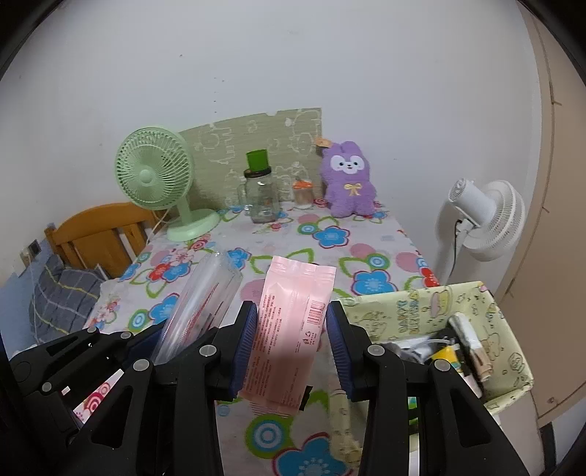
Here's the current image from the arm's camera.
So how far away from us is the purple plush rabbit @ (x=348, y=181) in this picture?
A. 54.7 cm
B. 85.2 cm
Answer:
A
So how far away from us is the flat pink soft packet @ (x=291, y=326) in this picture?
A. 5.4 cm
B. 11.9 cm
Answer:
B
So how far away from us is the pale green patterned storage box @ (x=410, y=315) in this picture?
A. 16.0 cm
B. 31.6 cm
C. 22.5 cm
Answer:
C
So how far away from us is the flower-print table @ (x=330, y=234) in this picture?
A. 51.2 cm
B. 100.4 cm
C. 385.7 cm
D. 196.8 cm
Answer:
A
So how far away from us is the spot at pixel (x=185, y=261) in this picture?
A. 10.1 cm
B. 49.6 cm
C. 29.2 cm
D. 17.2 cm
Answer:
B
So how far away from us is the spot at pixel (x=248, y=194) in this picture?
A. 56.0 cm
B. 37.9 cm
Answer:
A
